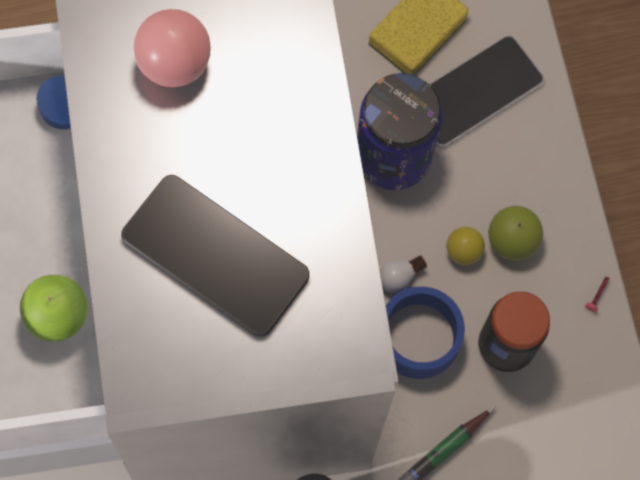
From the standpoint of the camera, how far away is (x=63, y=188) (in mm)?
1538

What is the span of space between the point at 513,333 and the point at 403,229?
21.6 centimetres

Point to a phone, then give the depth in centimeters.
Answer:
(215, 255), 137.5 centimeters

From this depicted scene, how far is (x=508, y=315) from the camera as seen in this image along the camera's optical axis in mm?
1688

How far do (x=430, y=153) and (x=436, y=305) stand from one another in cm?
16.7

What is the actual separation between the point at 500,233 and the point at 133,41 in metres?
0.530

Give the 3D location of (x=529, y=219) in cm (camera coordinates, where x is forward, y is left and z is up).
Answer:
(178.8, -22.9, 2.2)

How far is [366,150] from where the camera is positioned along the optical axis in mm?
1771

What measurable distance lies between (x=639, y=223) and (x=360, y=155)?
96.4 cm

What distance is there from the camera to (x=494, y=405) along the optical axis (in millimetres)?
1772

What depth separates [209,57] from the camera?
4.590ft

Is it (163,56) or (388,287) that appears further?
(388,287)

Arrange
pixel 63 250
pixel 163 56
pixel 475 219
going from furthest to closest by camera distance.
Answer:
pixel 475 219
pixel 63 250
pixel 163 56

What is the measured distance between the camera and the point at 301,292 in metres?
1.376

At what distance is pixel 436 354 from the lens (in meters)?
1.797

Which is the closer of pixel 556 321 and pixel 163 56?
pixel 163 56

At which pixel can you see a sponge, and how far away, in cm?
[416,31], 187.6 cm

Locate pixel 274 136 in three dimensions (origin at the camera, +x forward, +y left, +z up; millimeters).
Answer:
(1416, 39, 90)

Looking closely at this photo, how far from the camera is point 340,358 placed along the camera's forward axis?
53.54 inches
